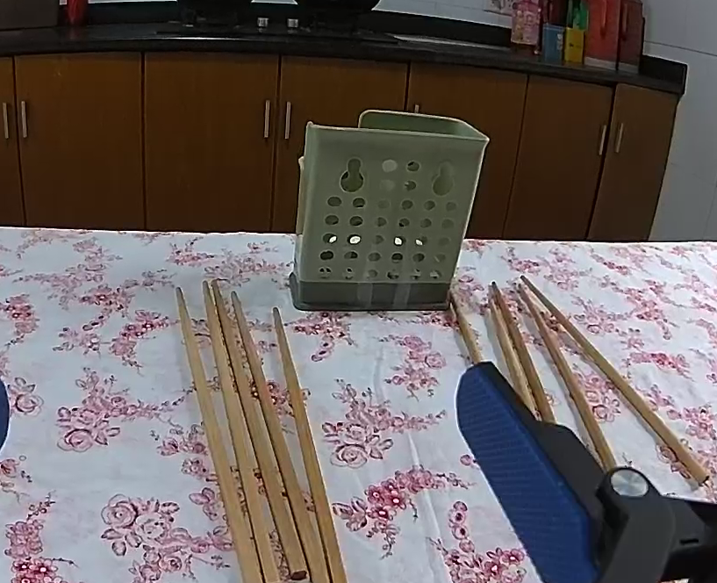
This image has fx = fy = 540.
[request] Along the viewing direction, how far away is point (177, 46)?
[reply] around 4.2 feet
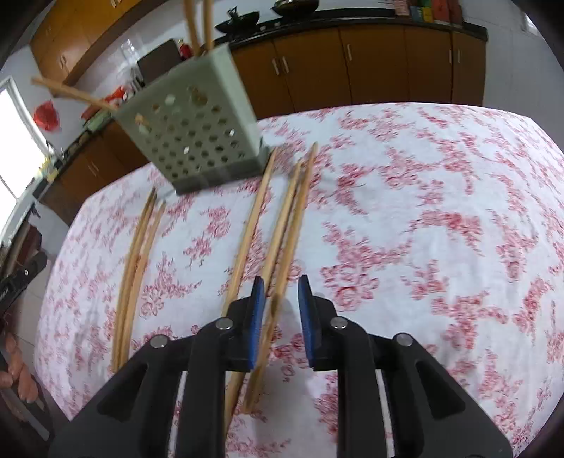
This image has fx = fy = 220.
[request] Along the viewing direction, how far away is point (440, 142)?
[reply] around 0.6 feet
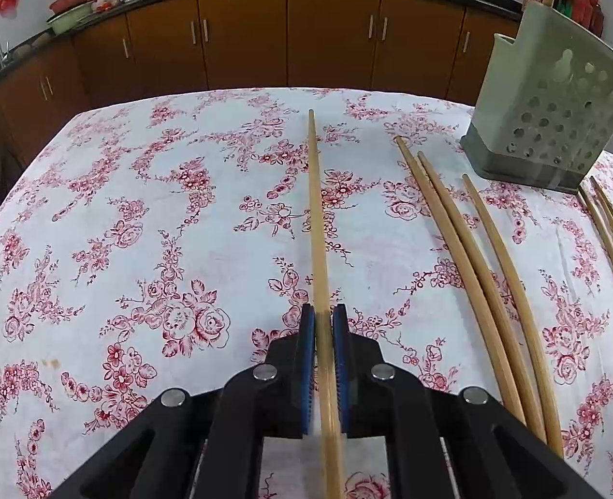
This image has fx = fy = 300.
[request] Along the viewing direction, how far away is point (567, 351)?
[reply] around 0.4 feet
